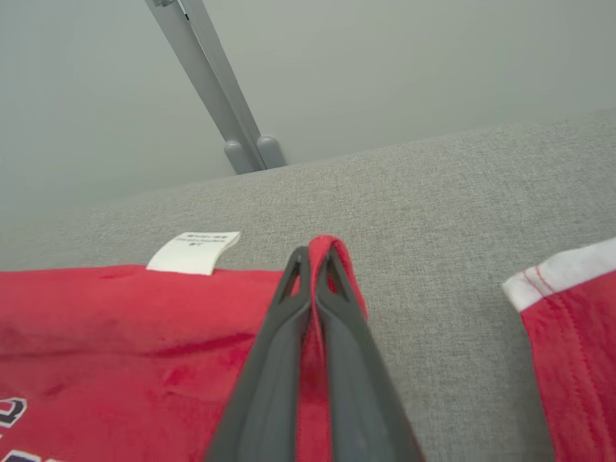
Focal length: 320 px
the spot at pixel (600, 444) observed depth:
9.4cm
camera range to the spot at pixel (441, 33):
42.5cm
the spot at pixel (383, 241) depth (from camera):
20.4cm
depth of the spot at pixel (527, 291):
13.1cm
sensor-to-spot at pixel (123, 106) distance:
54.9cm
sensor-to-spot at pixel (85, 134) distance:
60.2cm
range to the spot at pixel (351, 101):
51.2cm
